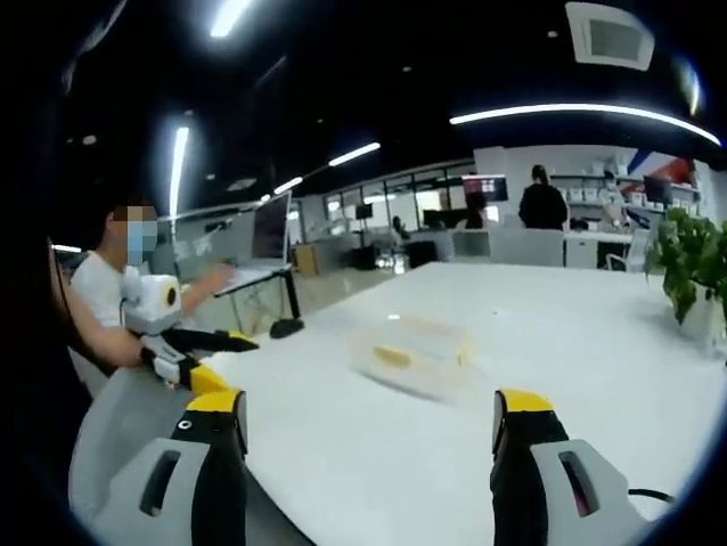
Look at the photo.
Operator: Find the distance between the surface at 247,214 and the camera. (in meters) Leave out the unit.
Robot: 4.85
Operator: Now find how far the surface at 538,149 is from the surface at 247,214. (in meters) Leave out the unit.
Robot: 6.68
Operator: Camera distance of the surface at 458,115 in meters? Leave out the unit.
Robot: 3.24
